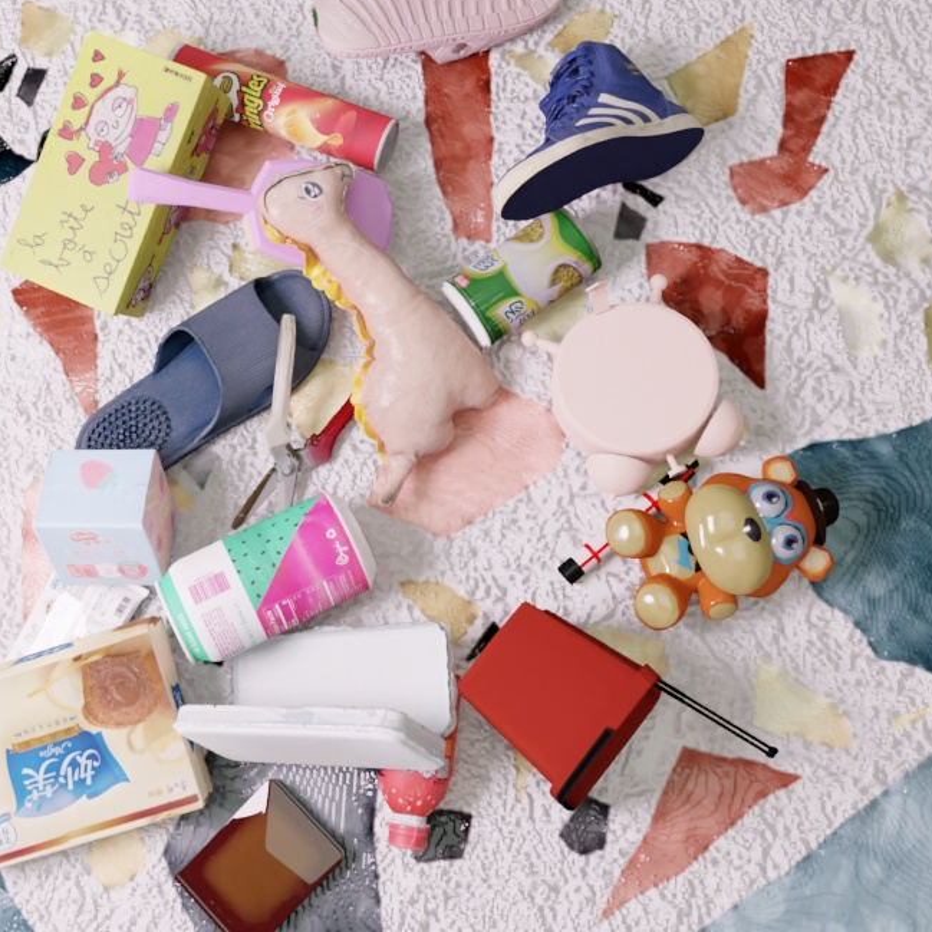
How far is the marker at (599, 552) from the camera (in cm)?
107.4
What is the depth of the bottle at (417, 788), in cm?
103.8
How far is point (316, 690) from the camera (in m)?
0.954
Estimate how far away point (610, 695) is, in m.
0.917
